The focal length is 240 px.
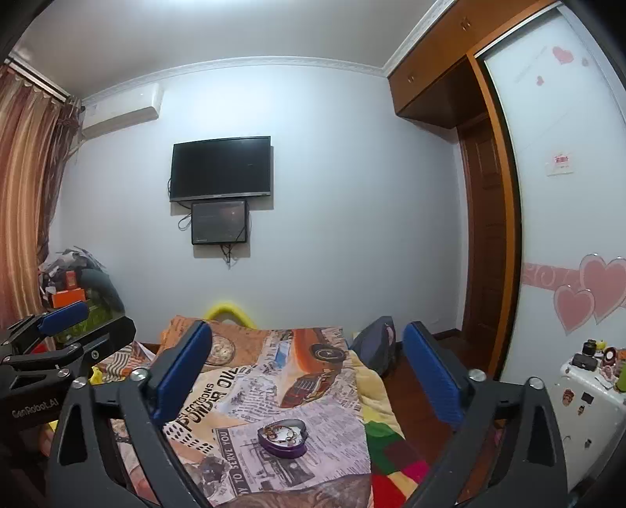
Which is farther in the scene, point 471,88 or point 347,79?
point 347,79

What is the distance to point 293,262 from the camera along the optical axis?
1.70 m

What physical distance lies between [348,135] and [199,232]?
4.340 ft

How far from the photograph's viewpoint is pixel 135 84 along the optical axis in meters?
1.36

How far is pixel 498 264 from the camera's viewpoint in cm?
147.0

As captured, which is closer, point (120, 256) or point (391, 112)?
point (120, 256)

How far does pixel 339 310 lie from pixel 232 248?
0.90 meters

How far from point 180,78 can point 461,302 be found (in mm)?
3274

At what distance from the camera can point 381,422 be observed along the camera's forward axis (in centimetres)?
43.5

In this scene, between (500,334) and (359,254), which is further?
(359,254)

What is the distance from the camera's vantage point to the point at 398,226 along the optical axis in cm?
180.5

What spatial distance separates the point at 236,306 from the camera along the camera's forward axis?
5.469ft

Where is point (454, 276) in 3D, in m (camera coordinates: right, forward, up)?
(1.385, 1.936, -0.168)

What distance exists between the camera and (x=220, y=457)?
32.0cm

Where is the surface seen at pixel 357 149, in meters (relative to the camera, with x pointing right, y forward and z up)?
(0.405, 1.713, 0.846)

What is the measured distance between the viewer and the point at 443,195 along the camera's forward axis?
185.5 centimetres

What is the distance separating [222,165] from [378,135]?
123.9 cm
